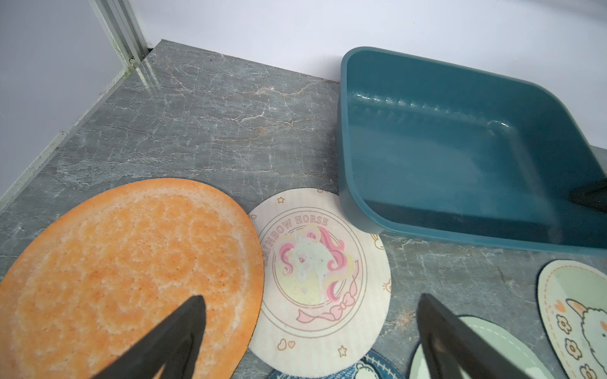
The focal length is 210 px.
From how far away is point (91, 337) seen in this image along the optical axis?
0.587 ft

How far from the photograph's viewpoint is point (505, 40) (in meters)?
0.323

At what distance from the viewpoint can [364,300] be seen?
225mm

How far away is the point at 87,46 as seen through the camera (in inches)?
12.14

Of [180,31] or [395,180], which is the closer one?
[395,180]

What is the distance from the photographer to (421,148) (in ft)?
1.126

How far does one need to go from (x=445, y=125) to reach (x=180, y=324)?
1.451 feet

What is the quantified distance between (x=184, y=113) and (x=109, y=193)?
13.8 centimetres

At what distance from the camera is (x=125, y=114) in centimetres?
29.3

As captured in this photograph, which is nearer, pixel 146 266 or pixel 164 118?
pixel 146 266

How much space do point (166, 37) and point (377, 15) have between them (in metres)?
0.356

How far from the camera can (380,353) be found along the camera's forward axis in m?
0.208

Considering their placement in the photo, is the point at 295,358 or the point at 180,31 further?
the point at 180,31

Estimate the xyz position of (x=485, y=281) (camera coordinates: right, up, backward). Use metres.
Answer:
(0.219, -0.104, -0.258)

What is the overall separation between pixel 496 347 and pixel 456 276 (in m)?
0.069

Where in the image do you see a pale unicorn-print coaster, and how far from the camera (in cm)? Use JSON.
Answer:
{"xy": [314, 272], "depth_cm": 23.2}

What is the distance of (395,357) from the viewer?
20.8 centimetres

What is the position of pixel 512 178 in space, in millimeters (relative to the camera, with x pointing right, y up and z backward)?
(336, 17, -341)
